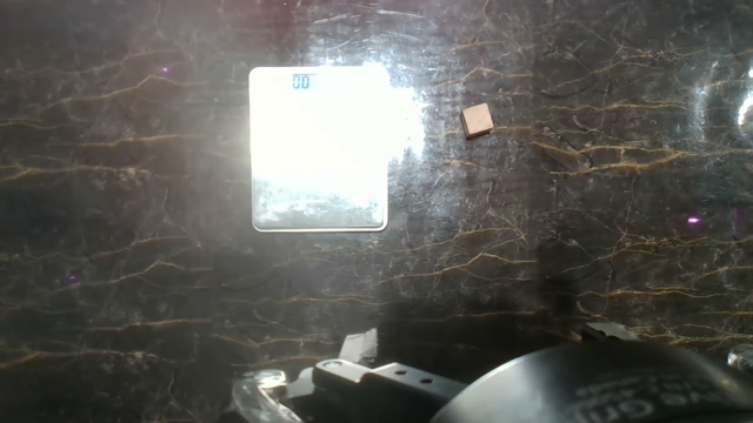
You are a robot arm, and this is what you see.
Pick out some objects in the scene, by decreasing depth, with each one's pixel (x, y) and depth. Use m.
white digital scale: [320, 159]; 0.415 m
small wooden cube: [475, 120]; 0.403 m

